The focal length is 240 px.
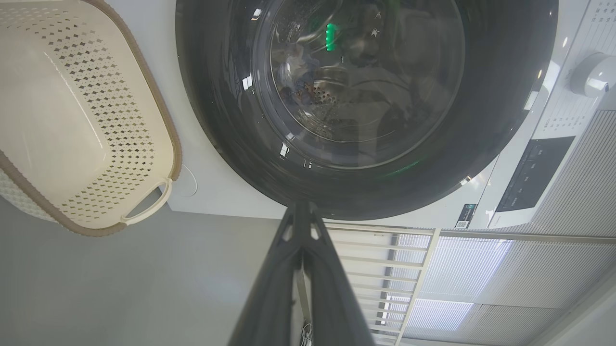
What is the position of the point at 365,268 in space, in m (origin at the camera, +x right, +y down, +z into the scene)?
(0.404, 0.709, 1.656)

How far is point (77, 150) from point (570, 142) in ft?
2.570

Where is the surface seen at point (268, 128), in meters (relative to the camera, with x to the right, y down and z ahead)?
(-0.065, -0.066, 0.382)

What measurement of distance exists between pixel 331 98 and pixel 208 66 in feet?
0.596

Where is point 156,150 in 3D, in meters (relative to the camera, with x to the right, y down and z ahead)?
(-0.276, -0.033, 0.421)

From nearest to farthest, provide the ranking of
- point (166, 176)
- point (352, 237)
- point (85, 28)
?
point (85, 28)
point (166, 176)
point (352, 237)

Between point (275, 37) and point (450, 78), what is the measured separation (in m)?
0.247

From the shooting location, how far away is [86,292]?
384 millimetres

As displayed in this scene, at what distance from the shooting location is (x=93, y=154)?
0.406m

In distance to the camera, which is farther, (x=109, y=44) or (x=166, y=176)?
(x=166, y=176)

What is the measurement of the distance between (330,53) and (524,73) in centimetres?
23.7

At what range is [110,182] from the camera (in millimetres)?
395

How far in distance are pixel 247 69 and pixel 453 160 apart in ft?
1.079

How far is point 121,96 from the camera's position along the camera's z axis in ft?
1.243

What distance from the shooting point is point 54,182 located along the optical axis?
34.2 centimetres

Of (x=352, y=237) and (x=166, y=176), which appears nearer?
(x=166, y=176)

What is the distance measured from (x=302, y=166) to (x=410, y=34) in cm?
24.2

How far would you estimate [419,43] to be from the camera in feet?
0.989

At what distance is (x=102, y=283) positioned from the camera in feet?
1.353

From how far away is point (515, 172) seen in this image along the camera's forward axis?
1.198 ft

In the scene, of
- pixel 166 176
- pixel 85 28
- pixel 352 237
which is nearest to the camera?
pixel 85 28

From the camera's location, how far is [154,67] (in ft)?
1.191
